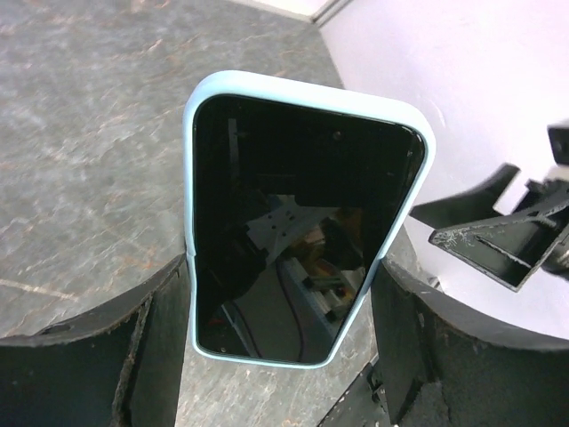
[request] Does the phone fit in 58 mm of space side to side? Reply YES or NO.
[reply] NO
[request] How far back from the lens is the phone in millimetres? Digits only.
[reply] 112
